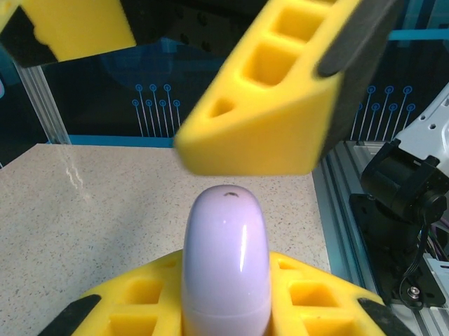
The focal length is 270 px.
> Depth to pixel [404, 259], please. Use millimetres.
About 365 mm from the camera.
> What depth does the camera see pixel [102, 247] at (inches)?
About 16.5 in.
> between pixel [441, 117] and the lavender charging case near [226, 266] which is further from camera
Pixel [441, 117] lies farther out.
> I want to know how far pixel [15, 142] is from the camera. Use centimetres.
I'd estimate 66.3 cm.
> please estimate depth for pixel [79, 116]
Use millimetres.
Around 746 mm.
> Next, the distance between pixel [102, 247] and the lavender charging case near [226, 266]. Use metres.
roughly 0.426 m
